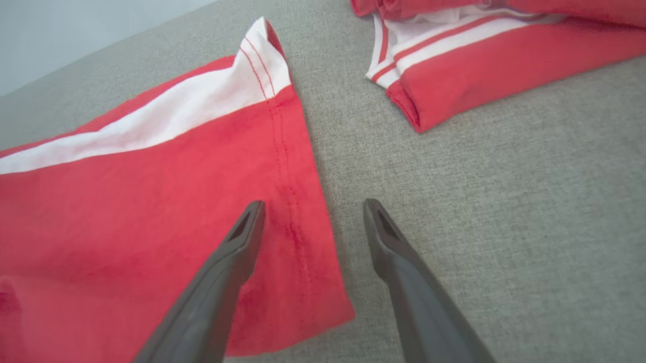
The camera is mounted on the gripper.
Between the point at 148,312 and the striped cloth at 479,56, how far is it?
about 20.1 centimetres

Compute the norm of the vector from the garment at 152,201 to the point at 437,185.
about 15.5 centimetres

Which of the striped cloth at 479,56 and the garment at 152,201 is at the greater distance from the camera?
the garment

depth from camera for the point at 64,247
about 14.5 centimetres

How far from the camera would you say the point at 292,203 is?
about 12.1 centimetres

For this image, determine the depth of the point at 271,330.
about 10.7 centimetres

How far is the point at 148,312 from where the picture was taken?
about 12.0 centimetres

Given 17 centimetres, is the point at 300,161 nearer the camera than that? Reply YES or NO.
YES

